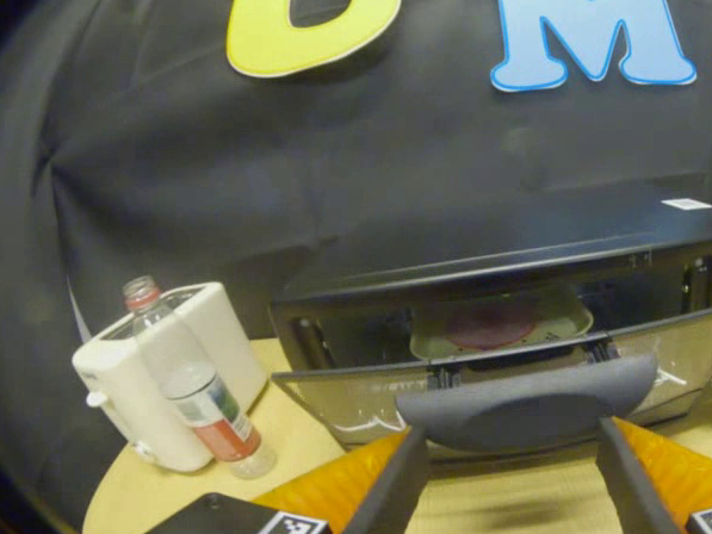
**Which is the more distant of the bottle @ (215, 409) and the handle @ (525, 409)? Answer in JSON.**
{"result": "bottle"}

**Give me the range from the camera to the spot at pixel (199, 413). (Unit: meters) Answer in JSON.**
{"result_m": 0.308}

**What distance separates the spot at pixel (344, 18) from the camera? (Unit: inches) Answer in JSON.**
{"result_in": 19.8}

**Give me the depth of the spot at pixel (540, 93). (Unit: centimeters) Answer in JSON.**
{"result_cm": 47.5}

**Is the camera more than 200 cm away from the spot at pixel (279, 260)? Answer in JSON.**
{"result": false}

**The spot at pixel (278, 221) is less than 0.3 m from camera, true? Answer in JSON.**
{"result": false}

